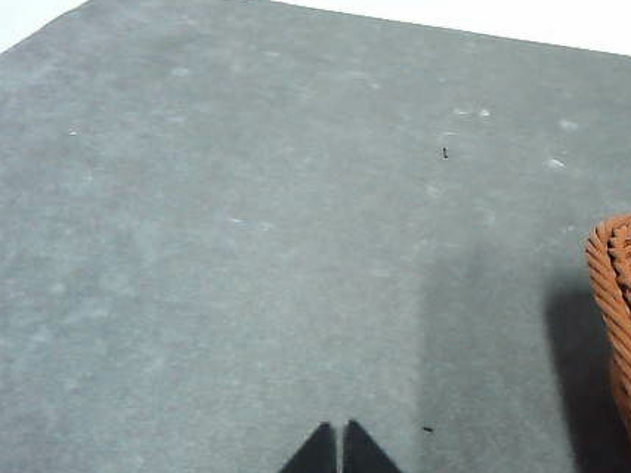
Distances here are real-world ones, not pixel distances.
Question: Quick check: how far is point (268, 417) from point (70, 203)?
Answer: approximately 7.4 in

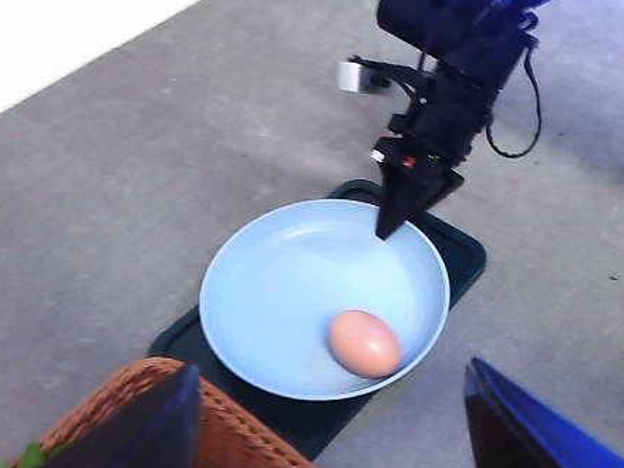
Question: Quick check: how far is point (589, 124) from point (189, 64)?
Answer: approximately 19.0 in

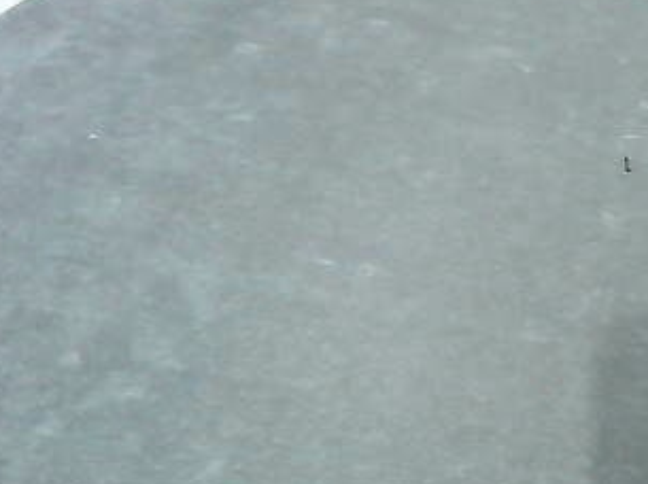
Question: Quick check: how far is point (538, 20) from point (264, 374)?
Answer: approximately 15.5 in

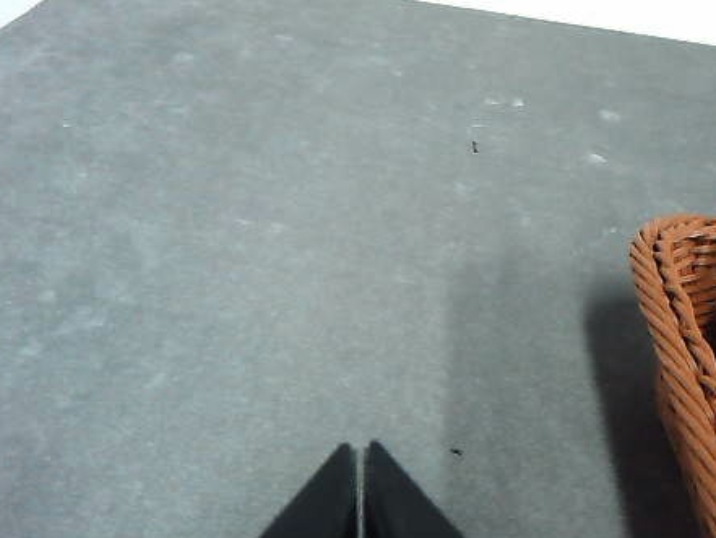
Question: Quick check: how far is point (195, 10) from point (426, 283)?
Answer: approximately 15.4 in

